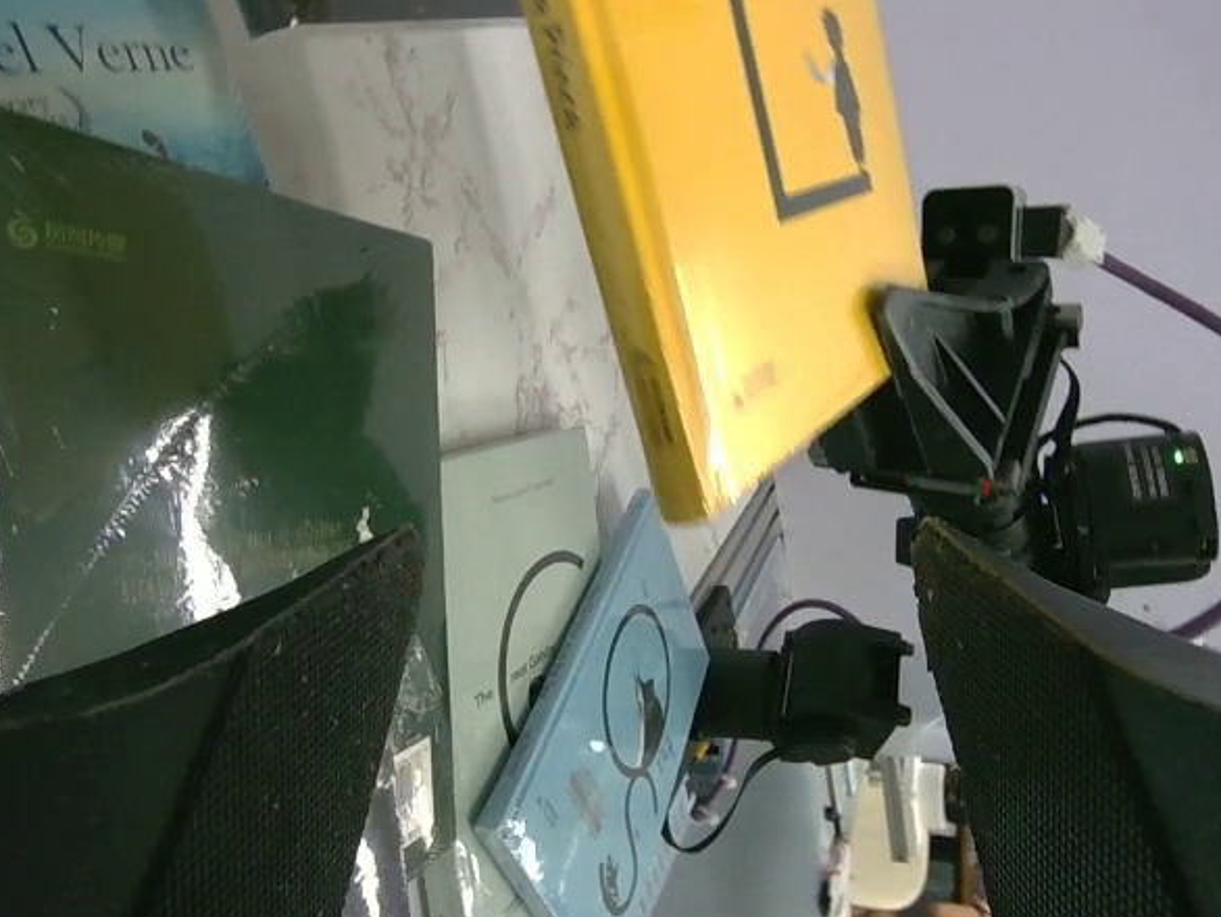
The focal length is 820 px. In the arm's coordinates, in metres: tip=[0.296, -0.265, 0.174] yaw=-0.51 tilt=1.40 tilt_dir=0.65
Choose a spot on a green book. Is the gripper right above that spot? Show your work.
Green book: at (217, 378)
Where the gripper would land: (194, 561)
Error right in the image ≈ -0.003 m
Error up in the image ≈ 0.046 m
Image right, in the arm's axes = (cos(yaw), sin(yaw)) = (cos(-0.51), sin(-0.51)) = (0.873, -0.488)
Image up, in the arm's axes = (-sin(yaw), cos(yaw)) = (0.488, 0.873)
Move = error right × image right + error up × image up = -0.003 × (0.873, -0.488) + 0.046 × (0.488, 0.873) = (0.020, 0.042) m
New position = tip + move = (0.296, -0.265) + (0.020, 0.042) = (0.316, -0.223) m
Length of the move = √(0.020² + 0.042²) = 0.047 m
Lined up (within 0.02 m)? 0.047 ≥ 0.02, so no
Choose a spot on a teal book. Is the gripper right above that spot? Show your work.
Teal book: at (519, 497)
Where the gripper would land: (194, 561)
Error right in the image ≈ 0.177 m
Error up in the image ≈ 0.046 m
Image right, in the arm's axes = (cos(yaw), sin(yaw)) = (cos(-0.51), sin(-0.51)) = (0.873, -0.488)
Image up, in the arm's axes = (-sin(yaw), cos(yaw)) = (0.488, 0.873)
Move = error right × image right + error up × image up = 0.177 × (0.873, -0.488) + 0.046 × (0.488, 0.873) = (0.177, -0.046) m
New position = tip + move = (0.296, -0.265) + (0.177, -0.046) = (0.473, -0.311) m
Length of the move = √(0.177² + (-0.046)²) = 0.183 m
Lined up (within 0.02 m)? 0.183 ≥ 0.02, so no
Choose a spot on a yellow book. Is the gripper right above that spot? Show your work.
Yellow book: at (713, 63)
Where the gripper would land: (194, 561)
Error right in the image ≈ 0.004 m
Error up in the image ≈ 0.100 m
Image right, in the arm's axes = (cos(yaw), sin(yaw)) = (cos(-0.51), sin(-0.51)) = (0.873, -0.488)
Image up, in the arm's axes = (-sin(yaw), cos(yaw)) = (0.488, 0.873)
Move = error right × image right + error up × image up = 0.004 × (0.873, -0.488) + 0.100 × (0.488, 0.873) = (0.052, 0.085) m
New position = tip + move = (0.296, -0.265) + (0.052, 0.085) = (0.348, -0.180) m
Length of the move = √(0.052² + 0.085²) = 0.100 m
Lined up (within 0.02 m)? 0.100 ≥ 0.02, so no
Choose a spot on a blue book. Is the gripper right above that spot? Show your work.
Blue book: at (107, 55)
Where the gripper would land: (194, 561)
Error right in the image ≈ -0.036 m
Error up in the image ≈ 0.121 m
Image right, in the arm's axes = (cos(yaw), sin(yaw)) = (cos(-0.51), sin(-0.51)) = (0.873, -0.488)
Image up, in the arm's axes = (-sin(yaw), cos(yaw)) = (0.488, 0.873)
Move = error right × image right + error up × image up = -0.036 × (0.873, -0.488) + 0.121 × (0.488, 0.873) = (0.028, 0.123) m
New position = tip + move = (0.296, -0.265) + (0.028, 0.123) = (0.324, -0.142) m
Length of the move = √(0.028² + 0.123²) = 0.126 m
Lined up (within 0.02 m)? 0.126 ≥ 0.02, so no
